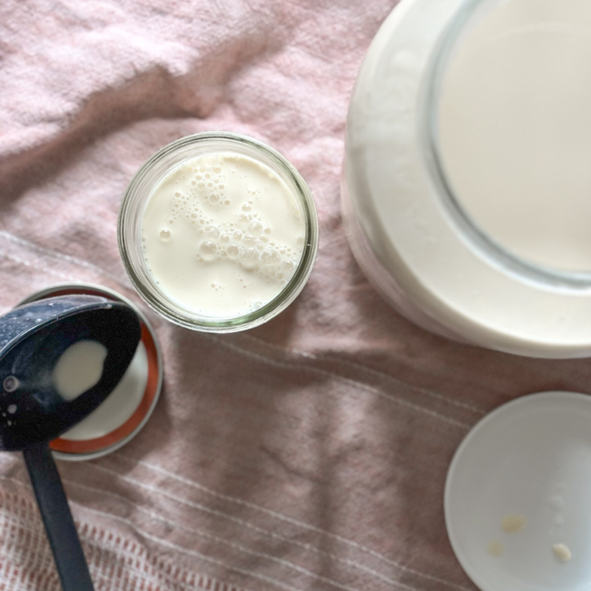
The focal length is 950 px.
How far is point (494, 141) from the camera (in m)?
0.320
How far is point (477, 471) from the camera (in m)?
0.428
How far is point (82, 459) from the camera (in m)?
0.427
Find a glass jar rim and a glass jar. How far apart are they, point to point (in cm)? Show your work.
Glass jar rim: at (142, 197), depth ~ 39.8 cm
Glass jar: at (161, 176), depth ~ 40.1 cm
Gap across the image ~ 1.2 cm
Depth gap = 40.1 - 39.8 = 0.3 cm
Total distance = sqrt(gap across the image**2 + depth gap**2) = sqrt(1.2**2 + 0.3**2) = 1.2 cm
